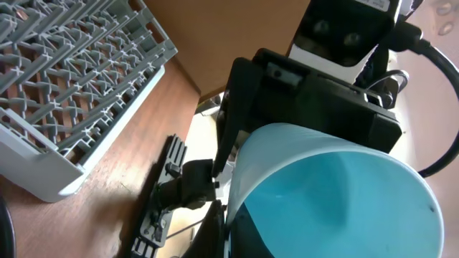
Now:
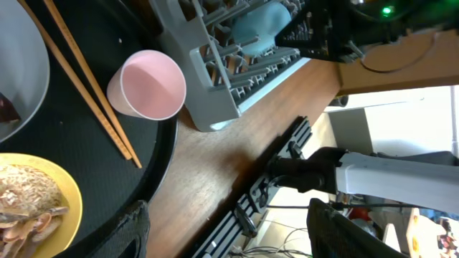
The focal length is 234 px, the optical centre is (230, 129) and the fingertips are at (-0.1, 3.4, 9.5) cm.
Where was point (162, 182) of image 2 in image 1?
out of view
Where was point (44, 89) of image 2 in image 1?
out of view
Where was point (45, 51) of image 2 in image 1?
out of view
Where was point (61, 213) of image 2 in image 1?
out of view
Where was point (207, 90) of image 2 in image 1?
[33, 160]
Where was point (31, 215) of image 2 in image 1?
out of view
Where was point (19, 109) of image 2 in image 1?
out of view
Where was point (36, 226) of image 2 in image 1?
out of view
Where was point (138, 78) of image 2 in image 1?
out of view
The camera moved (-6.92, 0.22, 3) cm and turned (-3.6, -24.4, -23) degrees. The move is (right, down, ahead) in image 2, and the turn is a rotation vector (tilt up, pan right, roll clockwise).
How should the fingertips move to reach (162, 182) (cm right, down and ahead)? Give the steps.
Same point in image 1: out of view, so can't triangulate
Depth by eye ~ 33.7 cm
Right of the camera = (x - centre x) * depth / focal length = (162 - 230) * 33.7 / 234 = -9.8 cm
Down from the camera = (y - centre y) * depth / focal length = (182 - 129) * 33.7 / 234 = 7.6 cm
From the fingertips = (right, down, depth) - fingertips = (-9.8, 7.6, 33.7) - (-0.1, 3.4, 9.5) = (-9.7, 4.2, 24.2) cm
Between the fingers? no
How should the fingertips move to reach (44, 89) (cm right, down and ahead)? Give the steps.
Same point in image 1: out of view, so can't triangulate
Depth by eye ~ 24.1 cm
Right of the camera ~ -19.5 cm
Down from the camera ~ -4.2 cm
From the fingertips = (right, down, depth) - fingertips = (-19.5, -4.2, 24.1) - (-0.1, 3.4, 9.5) = (-19.4, -7.6, 14.6) cm
Between the fingers? no
